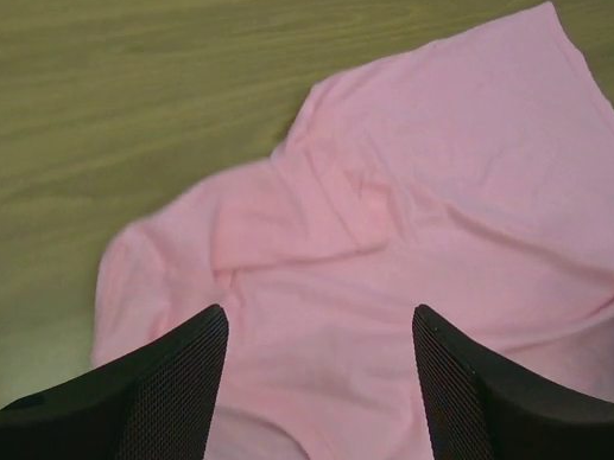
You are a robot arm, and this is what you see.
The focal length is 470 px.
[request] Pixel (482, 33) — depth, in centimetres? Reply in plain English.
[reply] It's roughly 48.8 centimetres from the lens.
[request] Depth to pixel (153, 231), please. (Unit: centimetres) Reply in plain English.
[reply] Close to 32.1 centimetres.
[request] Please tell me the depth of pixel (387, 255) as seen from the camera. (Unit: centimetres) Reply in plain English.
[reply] Around 37.1 centimetres.
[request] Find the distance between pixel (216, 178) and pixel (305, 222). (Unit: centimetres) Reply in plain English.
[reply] roughly 7.3 centimetres
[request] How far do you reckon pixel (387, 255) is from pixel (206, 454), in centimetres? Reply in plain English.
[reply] 19.5 centimetres or so.
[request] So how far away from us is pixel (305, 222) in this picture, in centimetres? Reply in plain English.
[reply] Roughly 35.7 centimetres.
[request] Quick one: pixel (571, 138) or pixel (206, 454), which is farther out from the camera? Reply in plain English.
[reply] Pixel (571, 138) is farther.
